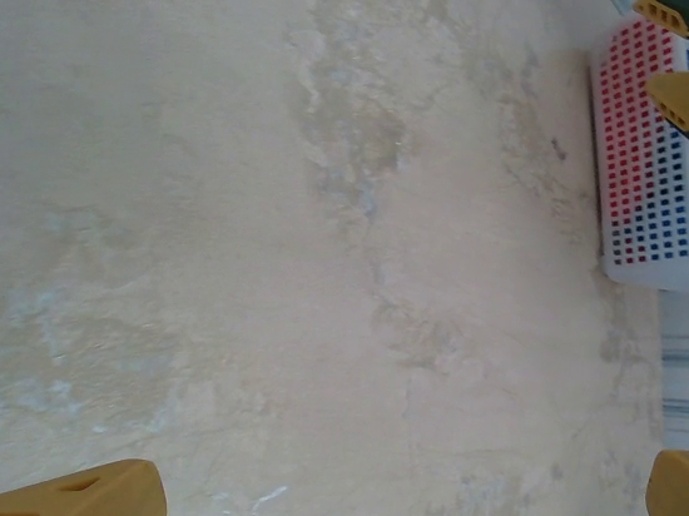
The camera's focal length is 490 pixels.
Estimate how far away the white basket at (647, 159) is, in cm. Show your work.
Actual size ≈ 29.0 cm
Opposite edges: (614, 29), (679, 290)
Size in the image = √((679 − 614)² + (290 − 29)²) = 269 px
Depth = focal length × actual size ÷ size in the image = 490 × 29.0 ÷ 269 = 52.8 cm
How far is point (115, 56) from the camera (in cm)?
19.6
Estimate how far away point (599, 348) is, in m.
0.528
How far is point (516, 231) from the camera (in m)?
0.417
